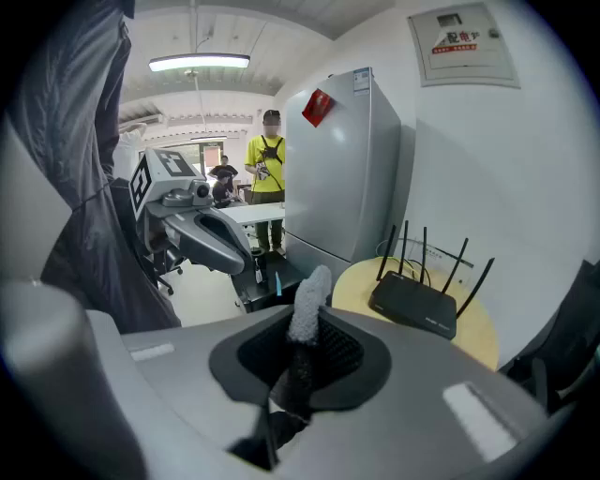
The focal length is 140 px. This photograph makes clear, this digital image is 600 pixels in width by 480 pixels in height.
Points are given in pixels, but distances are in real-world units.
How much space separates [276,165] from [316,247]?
3.622ft

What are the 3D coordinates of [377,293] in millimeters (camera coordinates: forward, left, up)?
(351, -212, -155)

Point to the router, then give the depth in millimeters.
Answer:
[412, 305], 299 millimeters

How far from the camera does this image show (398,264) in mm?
547

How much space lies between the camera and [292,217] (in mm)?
888

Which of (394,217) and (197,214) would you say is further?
(394,217)

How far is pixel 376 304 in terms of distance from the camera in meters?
0.335

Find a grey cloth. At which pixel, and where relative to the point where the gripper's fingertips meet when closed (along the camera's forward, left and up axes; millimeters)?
(308, 298), offset (-7, -13, 9)

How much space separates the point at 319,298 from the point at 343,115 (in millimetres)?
657

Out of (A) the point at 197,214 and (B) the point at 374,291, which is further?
(B) the point at 374,291

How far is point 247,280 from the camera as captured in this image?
783 millimetres

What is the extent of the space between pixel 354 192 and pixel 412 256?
0.477m

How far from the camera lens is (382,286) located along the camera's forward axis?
0.376m

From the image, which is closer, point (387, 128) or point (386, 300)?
point (386, 300)

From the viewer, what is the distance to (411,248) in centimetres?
63.6

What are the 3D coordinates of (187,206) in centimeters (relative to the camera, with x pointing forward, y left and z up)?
(15.1, 14.6, 4.1)

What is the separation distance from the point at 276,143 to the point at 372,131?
123.2 cm

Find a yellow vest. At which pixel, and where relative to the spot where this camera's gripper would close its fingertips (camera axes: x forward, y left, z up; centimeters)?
(271,169), offset (130.5, 31.0, 79.4)

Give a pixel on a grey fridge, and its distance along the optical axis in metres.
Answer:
[347, 169], 0.522 metres

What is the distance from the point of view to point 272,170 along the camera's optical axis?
141.9 centimetres

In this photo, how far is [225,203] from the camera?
253.9 cm

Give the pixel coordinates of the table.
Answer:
[478,342]
